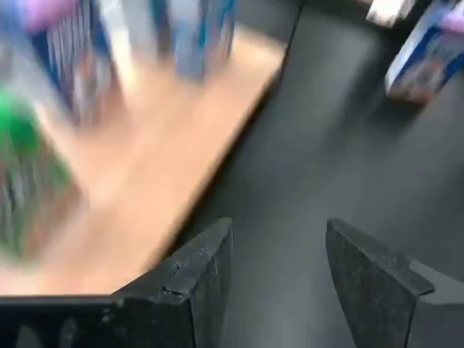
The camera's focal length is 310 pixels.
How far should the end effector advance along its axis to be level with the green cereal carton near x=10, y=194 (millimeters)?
~86 mm.
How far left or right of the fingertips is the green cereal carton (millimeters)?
Left: 166 mm.
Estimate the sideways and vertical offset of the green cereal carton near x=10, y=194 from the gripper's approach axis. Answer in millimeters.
Left: 166 mm, then down: 23 mm.
